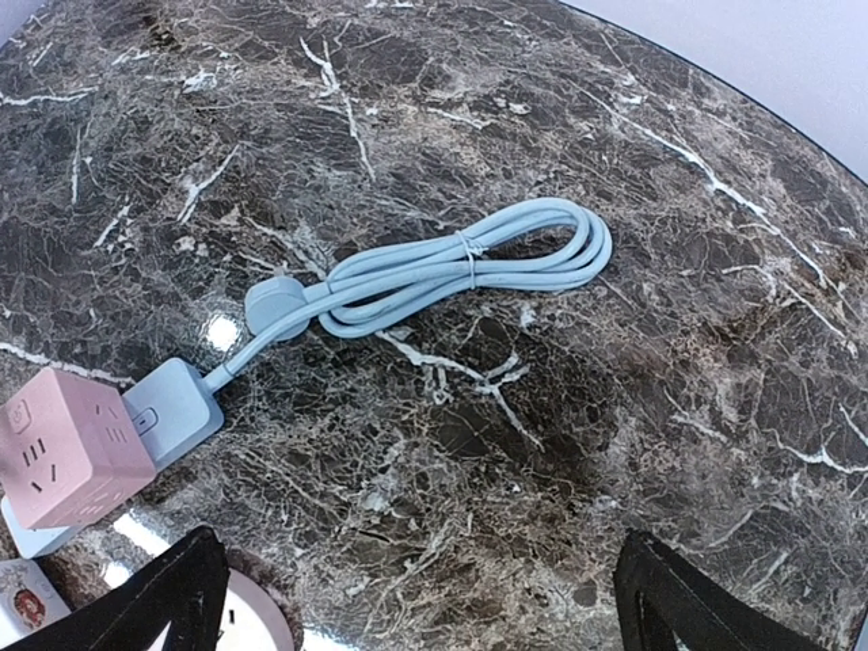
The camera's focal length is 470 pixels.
### If the pink plug were pushed a little toward the left edge of the frame, would it get farther from the centre?
yes

### If a robot wrongly reported which side of the pale blue power strip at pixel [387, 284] the pink plug is on, what did it report, right or left?
right

### With pixel rows counted downward from the top edge, which has the smaller row number, the pink plug or the pale blue power strip?
the pale blue power strip

### If the rule is 'grab the pale blue power strip unless it is farther from the camera than the pink plug', should the pale blue power strip be grabbed?
no

